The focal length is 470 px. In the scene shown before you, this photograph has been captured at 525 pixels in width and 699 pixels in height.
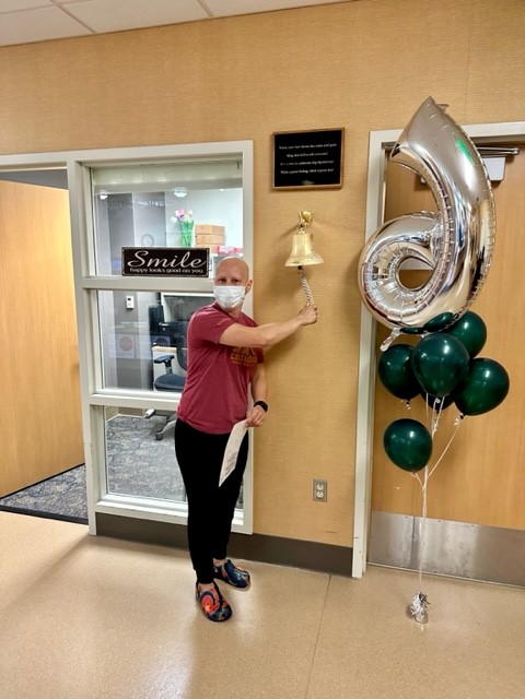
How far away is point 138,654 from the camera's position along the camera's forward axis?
1928mm

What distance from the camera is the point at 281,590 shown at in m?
2.33

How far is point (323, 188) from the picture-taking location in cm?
219

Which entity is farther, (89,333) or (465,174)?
(89,333)

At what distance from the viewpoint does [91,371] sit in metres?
2.72

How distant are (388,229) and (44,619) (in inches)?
90.5

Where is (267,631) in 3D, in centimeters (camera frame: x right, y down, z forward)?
(2, 124, 205)

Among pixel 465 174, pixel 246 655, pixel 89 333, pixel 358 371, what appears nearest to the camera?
pixel 465 174

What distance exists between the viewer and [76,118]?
2471mm

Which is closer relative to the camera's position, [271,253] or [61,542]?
[271,253]

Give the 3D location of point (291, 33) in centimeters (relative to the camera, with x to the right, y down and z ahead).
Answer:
(13, -143, 212)

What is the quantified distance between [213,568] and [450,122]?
2.15m

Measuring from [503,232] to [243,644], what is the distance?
2.16 metres

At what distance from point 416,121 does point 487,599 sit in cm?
219

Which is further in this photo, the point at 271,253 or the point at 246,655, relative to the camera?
the point at 271,253

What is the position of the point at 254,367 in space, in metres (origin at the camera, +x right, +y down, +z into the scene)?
(-0.04, 0.09, 2.29)

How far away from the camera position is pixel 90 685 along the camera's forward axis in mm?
1787

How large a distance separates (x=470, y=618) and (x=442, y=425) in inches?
34.6

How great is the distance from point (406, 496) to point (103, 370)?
186cm

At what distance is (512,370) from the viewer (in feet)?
7.34

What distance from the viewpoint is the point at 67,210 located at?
363 cm

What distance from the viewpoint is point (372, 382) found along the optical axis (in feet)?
7.62

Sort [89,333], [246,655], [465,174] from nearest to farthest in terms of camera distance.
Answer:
[465,174]
[246,655]
[89,333]
